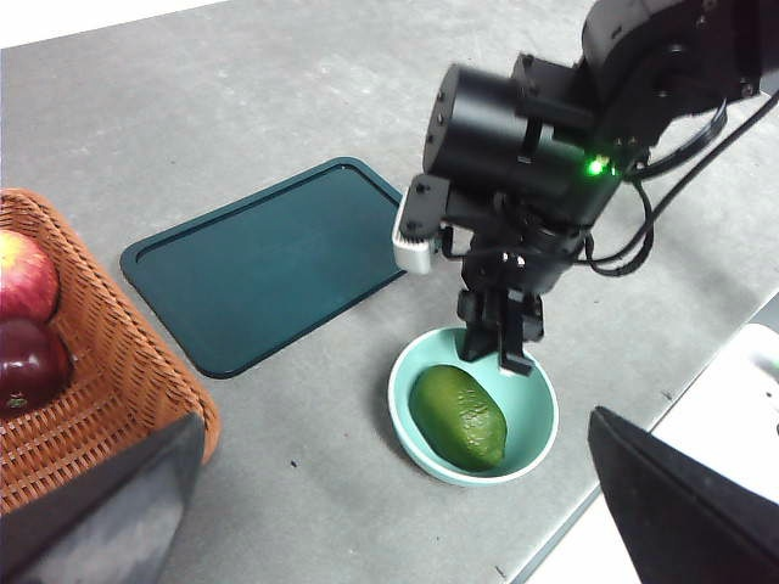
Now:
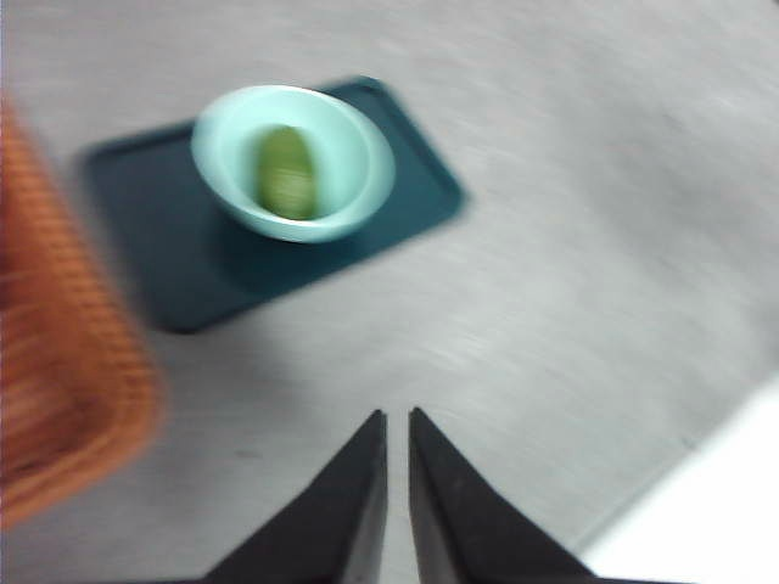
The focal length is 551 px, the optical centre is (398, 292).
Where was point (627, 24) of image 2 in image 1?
hidden
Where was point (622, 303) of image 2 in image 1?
[582, 289]
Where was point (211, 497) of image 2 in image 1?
[265, 499]
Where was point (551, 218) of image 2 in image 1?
hidden
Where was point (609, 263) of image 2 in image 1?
hidden
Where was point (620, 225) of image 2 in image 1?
hidden
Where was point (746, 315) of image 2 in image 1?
[691, 280]
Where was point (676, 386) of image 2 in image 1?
[642, 346]
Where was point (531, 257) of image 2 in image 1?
hidden
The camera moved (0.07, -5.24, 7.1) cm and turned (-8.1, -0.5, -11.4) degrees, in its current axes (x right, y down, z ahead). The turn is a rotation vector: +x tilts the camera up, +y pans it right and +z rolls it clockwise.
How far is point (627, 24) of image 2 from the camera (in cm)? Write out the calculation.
Same point in image 1: hidden, so can't triangulate
Estimated depth ~ 67.8 cm
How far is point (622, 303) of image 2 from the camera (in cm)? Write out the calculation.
Same point in image 1: (582, 289)
Lens distortion: small
Without the rotation = (582, 289) rotated by (8.1, 0.5, 11.4) degrees = (593, 248)
Parallax in y = 248 - 303 = -55 px
Pixels from centre = 248 - 292 = -44 px
Depth = (focal length * move down - pixels from centre * move ahead) / parallax = (551 * (-5.24) - (-44) * 7.1) / (-55) = (-2887.24 - (-312.4)) / (-55) = -2574.84 / (-55) = 46.8 cm
